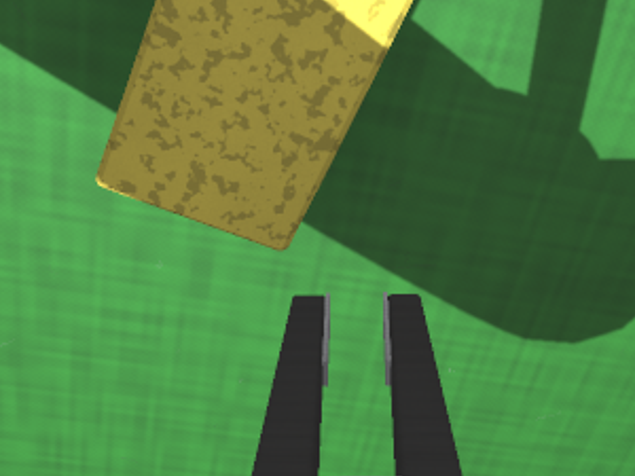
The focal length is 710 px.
> Estimate the camera's range to the sponge located at (255, 58). (in millimetres)
181 mm
> Which is nearer to us in this shot, pixel (7, 127) or pixel (629, 407)?
Pixel (7, 127)
> Depth of pixel (386, 85) from the viewer, in millimetres?
226 mm
> What distance separates pixel (468, 343) from the camera, in millimetres?
287 mm
